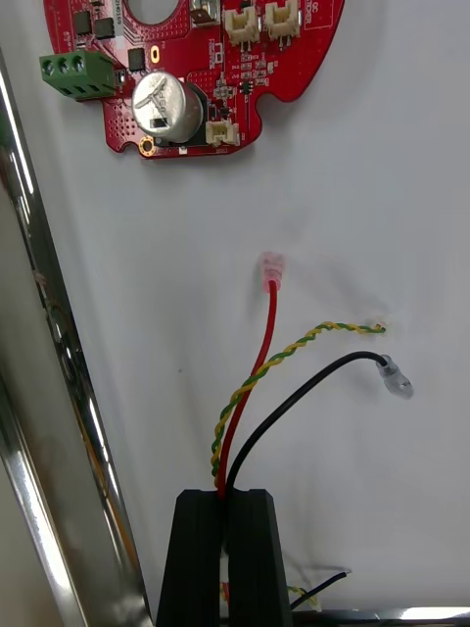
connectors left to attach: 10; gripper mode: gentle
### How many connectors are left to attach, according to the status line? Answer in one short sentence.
There are 10 connectors left to attach.

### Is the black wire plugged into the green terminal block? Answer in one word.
No

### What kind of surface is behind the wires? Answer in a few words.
A plain, pale, smooth surface

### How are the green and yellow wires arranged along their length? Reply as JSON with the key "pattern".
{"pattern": "twisted together"}

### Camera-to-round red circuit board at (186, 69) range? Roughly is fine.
11 cm

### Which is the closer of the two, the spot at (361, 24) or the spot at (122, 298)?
the spot at (361, 24)

